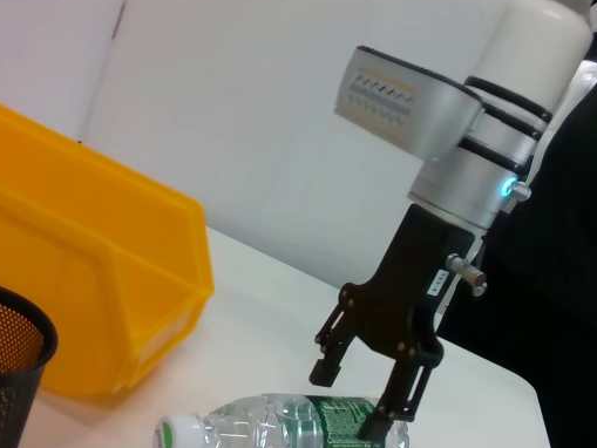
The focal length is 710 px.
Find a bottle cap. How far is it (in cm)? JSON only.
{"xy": [180, 434], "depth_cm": 40.6}
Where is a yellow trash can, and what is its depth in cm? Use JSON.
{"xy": [58, 224], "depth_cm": 41.1}
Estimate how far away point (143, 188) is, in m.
0.527
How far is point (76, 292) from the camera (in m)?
0.424
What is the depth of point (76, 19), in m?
0.707
